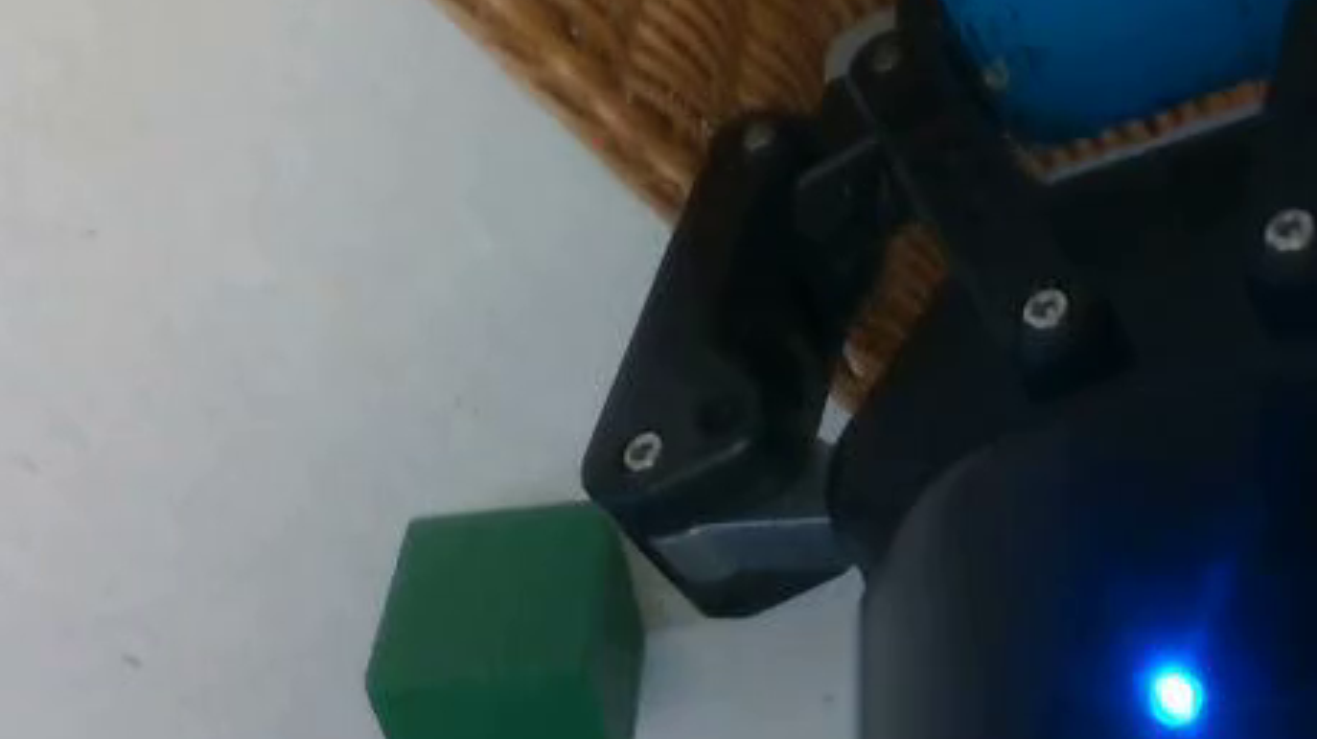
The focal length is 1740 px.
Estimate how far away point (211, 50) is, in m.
0.36
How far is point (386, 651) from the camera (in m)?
0.39
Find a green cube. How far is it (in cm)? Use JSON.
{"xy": [501, 680], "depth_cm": 38.6}
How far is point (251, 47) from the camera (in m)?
0.36
